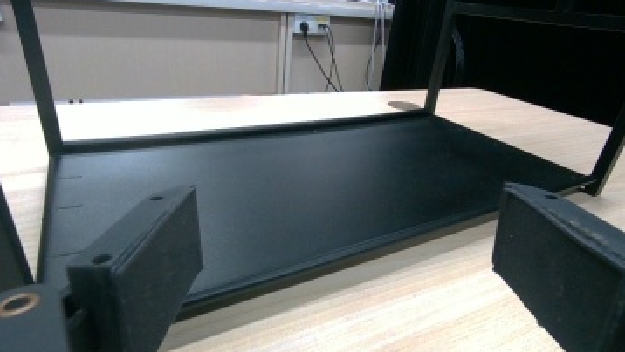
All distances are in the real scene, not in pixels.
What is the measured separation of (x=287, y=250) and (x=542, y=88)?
121.6 centimetres

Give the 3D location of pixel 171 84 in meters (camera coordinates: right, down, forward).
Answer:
(-0.501, -0.327, 1.358)

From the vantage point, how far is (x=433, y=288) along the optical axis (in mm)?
198

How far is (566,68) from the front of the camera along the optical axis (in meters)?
1.064

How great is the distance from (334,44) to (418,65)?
37.4cm

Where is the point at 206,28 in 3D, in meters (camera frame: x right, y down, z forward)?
(-0.368, -0.514, 1.324)

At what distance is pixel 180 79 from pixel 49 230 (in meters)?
1.278

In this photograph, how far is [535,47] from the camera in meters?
1.128

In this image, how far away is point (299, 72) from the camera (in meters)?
1.549

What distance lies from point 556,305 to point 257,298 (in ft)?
0.429

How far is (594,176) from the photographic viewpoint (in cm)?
29.0

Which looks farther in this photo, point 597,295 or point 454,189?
point 454,189

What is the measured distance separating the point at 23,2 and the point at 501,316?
1.050ft

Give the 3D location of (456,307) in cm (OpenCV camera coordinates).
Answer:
(7.2, 6.5, 18.7)

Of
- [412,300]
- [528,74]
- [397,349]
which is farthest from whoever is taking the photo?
[528,74]

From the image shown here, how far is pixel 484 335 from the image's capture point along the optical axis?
0.562 feet

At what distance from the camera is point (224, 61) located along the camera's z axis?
1402 millimetres

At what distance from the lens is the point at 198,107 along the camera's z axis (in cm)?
40.6

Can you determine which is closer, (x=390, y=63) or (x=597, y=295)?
(x=597, y=295)

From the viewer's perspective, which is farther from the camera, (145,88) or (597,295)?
(145,88)

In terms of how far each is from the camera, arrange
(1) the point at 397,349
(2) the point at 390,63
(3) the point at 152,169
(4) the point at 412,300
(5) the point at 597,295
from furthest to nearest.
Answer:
(2) the point at 390,63
(3) the point at 152,169
(4) the point at 412,300
(1) the point at 397,349
(5) the point at 597,295

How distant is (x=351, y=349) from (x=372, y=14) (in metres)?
1.615

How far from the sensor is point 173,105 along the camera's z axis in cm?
40.3
